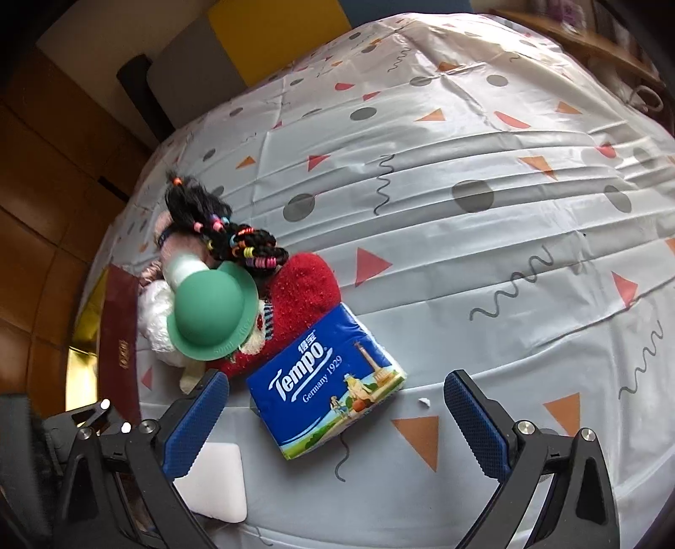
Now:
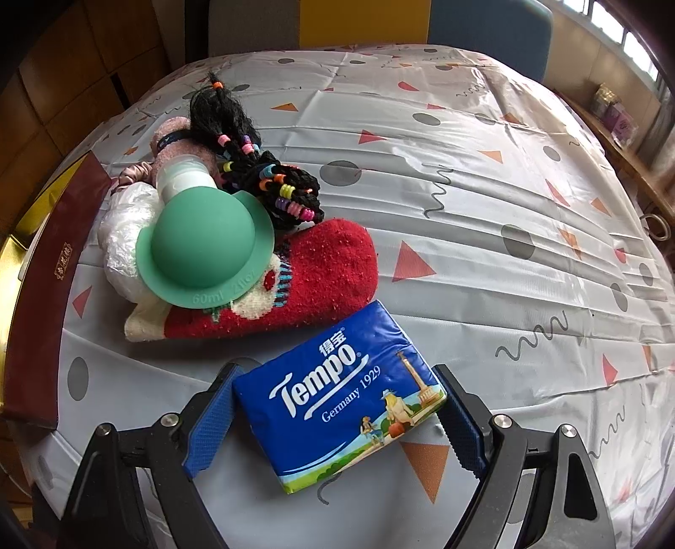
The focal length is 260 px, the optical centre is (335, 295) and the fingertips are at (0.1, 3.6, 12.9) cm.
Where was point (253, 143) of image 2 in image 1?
[221, 218]
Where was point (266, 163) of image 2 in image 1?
[231, 234]
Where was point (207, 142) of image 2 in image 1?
[190, 230]
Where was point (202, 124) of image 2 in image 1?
[178, 220]
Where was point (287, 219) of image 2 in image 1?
[262, 270]
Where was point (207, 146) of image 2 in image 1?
[192, 233]
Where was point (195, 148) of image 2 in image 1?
[184, 238]
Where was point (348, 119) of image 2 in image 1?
[296, 150]
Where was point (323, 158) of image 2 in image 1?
[284, 200]
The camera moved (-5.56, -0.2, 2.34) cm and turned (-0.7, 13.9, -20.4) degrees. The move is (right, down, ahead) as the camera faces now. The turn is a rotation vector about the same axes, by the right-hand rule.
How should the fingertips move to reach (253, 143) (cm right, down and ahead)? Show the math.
In image 1: (221, 218)
Lens distortion: significant, but it mostly cancels in the depth
Without the rotation = (221, 218) rotated by (0.7, -13.9, 20.4) degrees = (178, 152)
Parallax in x = 178 - 253 = -75 px
Pixels from centre = 178 - 335 = -157 px
Depth = (focal length * move right - pixels from centre * move ahead) / parallax = (260 * (-5.56) - (-157) * 2.34) / (-75) = (-1445.6 - (-367.38)) / (-75) = -1078.22 / (-75) = 14.4 cm
Right of the camera ~ -5.4 cm
Down from the camera ~ -10.0 cm
From the fingertips = (right, down, depth) - fingertips = (-5.4, -10.0, 14.4) - (0.1, 3.6, 12.9) = (-5.5, -13.6, 1.5) cm
Between the fingers? no
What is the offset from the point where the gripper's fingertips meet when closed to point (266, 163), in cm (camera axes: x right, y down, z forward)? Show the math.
In image 1: (231, 234)
Lens distortion: significant, but it mostly cancels in the depth
Without the rotation = (231, 234) rotated by (0.7, -13.9, 20.4) degrees = (183, 174)
Parallax in x = 183 - 266 = -83 px
Pixels from centre = 183 - 335 = -152 px
Depth = (focal length * move right - pixels from centre * move ahead) / parallax = (260 * (-5.56) - (-152) * 2.34) / (-83) = (-1445.6 - (-355.68)) / (-83) = -1089.92 / (-83) = 13.1 cm
Right of the camera ~ -3.9 cm
Down from the camera ~ -7.5 cm
From the fingertips = (right, down, depth) - fingertips = (-3.9, -7.5, 13.1) - (0.1, 3.6, 12.9) = (-4.0, -11.1, 0.2) cm
Between the fingers? no
